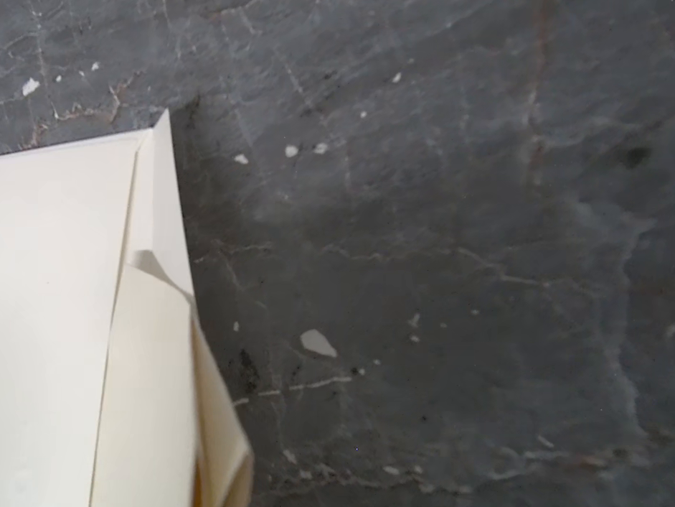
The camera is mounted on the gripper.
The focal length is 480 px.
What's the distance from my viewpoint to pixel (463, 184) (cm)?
12.4 cm
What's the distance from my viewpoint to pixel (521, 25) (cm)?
12.9 cm
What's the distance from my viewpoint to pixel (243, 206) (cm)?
13.0 cm
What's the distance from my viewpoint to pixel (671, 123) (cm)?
12.2 cm
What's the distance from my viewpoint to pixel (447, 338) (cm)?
11.9 cm
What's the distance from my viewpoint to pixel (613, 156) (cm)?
12.2 cm
